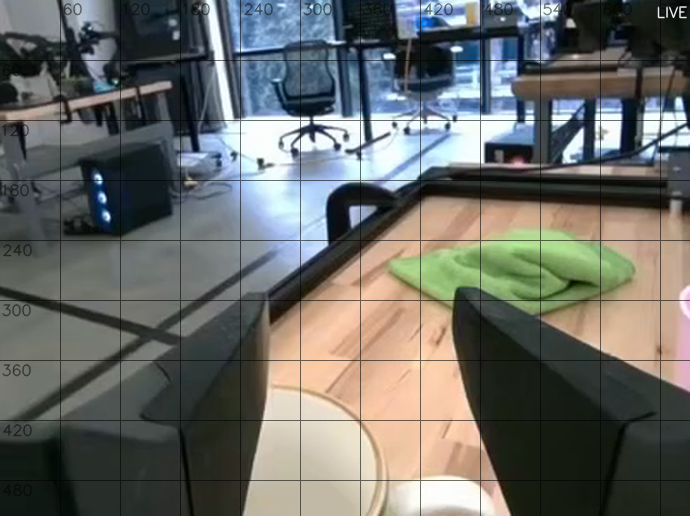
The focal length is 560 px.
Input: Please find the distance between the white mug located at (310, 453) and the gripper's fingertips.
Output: roughly 10.2 cm
